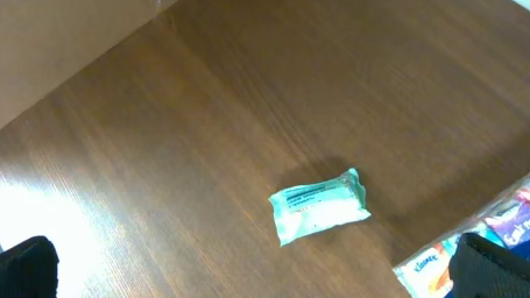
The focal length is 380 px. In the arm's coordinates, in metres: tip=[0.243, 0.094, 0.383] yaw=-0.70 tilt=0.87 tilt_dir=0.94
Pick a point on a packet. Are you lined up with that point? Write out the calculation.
Packet: pixel (316, 207)
Going straight down, the gripper lands at: (295, 282)
Error right in the image ≈ 0.027 m
Error up in the image ≈ 0.081 m
Image right, in the arm's axes = (cos(yaw), sin(yaw)) = (cos(-0.70), sin(-0.70)) = (0.765, -0.644)
Image up, in the arm's axes = (-sin(yaw), cos(yaw)) = (0.644, 0.765)
Move = error right * image right + error up * image up = 0.027 * (0.765, -0.644) + 0.081 * (0.644, 0.765) = (0.073, 0.045) m
Goal = tip + move = (0.243, 0.094) + (0.073, 0.045) = (0.316, 0.139) m
Distance to move = sqrt(0.073^2 + 0.045^2) = 0.086 m
Lined up (within 0.02 m)? 0.086 >= 0.02, so no
